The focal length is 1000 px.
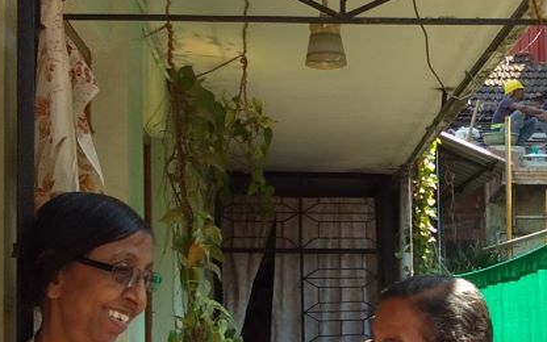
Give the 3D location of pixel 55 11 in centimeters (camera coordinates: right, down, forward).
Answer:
(-52, -38, 251)

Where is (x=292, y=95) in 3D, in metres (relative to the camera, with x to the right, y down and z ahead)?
(0.12, -0.46, 6.16)

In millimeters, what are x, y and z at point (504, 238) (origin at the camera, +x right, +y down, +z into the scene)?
(2319, 676, 9878)

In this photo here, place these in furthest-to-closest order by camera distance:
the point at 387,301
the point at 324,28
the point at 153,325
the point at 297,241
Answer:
the point at 297,241 > the point at 153,325 > the point at 324,28 > the point at 387,301

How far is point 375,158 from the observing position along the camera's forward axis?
8190 mm

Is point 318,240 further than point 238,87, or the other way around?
point 318,240

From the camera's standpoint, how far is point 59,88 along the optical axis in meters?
2.46

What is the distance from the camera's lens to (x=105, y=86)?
171 inches

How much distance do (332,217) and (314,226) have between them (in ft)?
0.58

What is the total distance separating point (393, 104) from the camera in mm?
6411

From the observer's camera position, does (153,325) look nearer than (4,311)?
No

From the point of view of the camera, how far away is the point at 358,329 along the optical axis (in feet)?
29.5

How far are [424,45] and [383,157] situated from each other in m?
3.00

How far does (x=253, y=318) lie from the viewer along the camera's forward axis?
9326 millimetres

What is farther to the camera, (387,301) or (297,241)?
(297,241)

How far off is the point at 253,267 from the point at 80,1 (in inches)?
212

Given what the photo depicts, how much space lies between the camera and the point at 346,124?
6.99 meters

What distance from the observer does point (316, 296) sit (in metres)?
8.93

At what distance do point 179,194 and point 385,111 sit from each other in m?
2.83

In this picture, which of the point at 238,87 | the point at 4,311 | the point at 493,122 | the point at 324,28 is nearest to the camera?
the point at 4,311

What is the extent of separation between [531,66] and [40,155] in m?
13.7

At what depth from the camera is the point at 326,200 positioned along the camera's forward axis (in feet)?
29.4

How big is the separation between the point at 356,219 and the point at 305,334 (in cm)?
114
